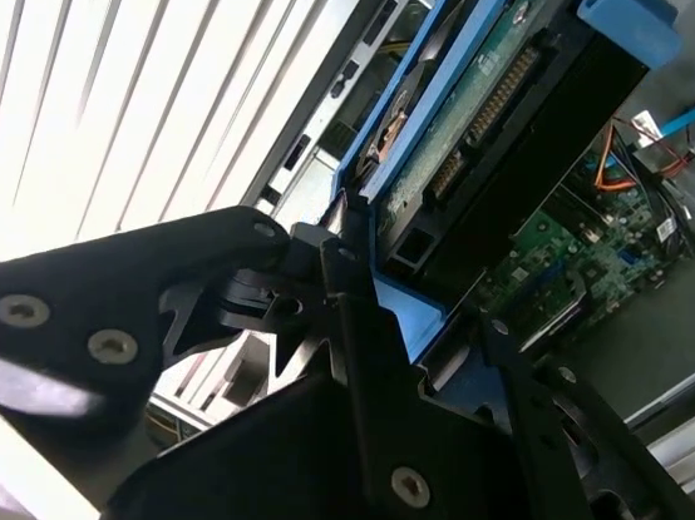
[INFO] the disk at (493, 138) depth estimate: 117 mm
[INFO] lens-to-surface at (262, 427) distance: 70 mm
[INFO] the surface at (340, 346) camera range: 85 mm
